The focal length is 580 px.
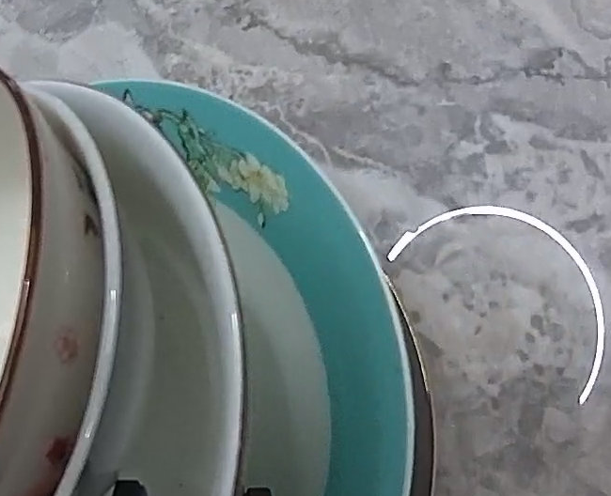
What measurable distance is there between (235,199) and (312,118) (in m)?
0.056

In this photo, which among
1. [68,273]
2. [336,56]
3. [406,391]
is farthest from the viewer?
[336,56]

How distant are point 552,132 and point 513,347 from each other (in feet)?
0.214

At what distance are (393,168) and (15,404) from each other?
131 mm

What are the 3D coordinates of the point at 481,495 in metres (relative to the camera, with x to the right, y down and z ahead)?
(0.051, 0.064, 0.143)

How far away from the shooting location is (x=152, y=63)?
0.223 metres

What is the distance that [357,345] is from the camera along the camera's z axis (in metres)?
0.122

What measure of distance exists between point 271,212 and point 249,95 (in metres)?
0.076

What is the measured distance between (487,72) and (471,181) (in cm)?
3.9

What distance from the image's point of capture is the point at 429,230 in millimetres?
168

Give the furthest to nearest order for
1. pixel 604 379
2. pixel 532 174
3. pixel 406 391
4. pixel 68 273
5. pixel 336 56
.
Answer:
pixel 336 56 → pixel 532 174 → pixel 604 379 → pixel 406 391 → pixel 68 273

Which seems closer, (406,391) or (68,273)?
(68,273)

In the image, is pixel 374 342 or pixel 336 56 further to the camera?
pixel 336 56

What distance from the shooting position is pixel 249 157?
14.4cm

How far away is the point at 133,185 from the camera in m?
0.115

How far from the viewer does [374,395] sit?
118 millimetres

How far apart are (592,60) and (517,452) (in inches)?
4.81

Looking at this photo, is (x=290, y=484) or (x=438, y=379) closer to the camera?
(x=290, y=484)

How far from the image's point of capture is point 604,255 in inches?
5.89

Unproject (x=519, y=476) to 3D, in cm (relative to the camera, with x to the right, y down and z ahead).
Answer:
(6.1, 5.8, 14.2)

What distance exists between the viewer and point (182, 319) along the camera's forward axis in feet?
0.354

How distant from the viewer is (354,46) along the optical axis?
0.633ft

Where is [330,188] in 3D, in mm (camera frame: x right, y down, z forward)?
(6, -13, 129)
